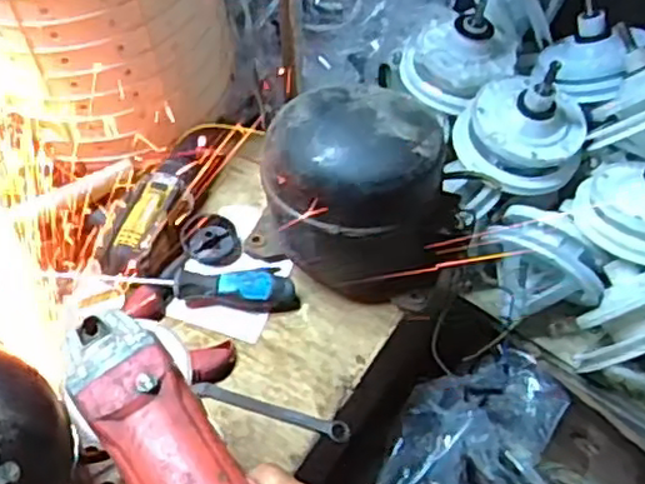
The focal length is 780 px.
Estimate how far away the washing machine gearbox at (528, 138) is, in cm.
87.1
